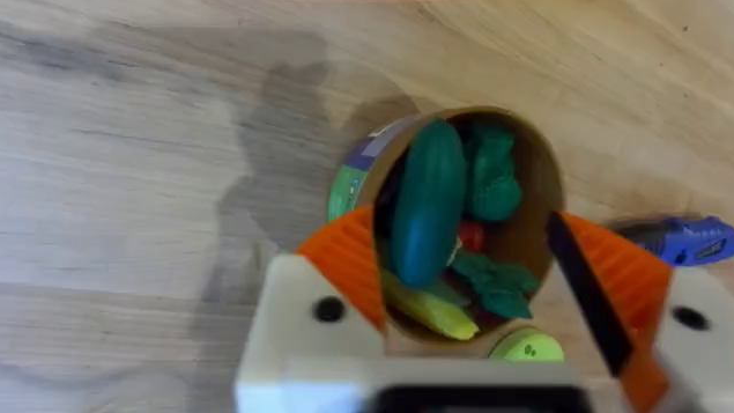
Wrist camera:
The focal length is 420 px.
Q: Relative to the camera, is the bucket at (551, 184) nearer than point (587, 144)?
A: Yes.
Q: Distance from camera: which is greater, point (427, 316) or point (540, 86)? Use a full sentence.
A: Of point (427, 316) and point (540, 86), the more distant from the viewpoint is point (540, 86).
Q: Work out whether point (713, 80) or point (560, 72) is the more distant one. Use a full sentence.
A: Ranking point (713, 80) and point (560, 72) by depth, the farther comes out as point (713, 80).
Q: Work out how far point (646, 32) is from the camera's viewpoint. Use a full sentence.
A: Point (646, 32) has a depth from the camera of 40.1 cm.
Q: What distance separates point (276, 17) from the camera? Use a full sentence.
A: Looking through the camera, point (276, 17) is about 26.7 cm away.
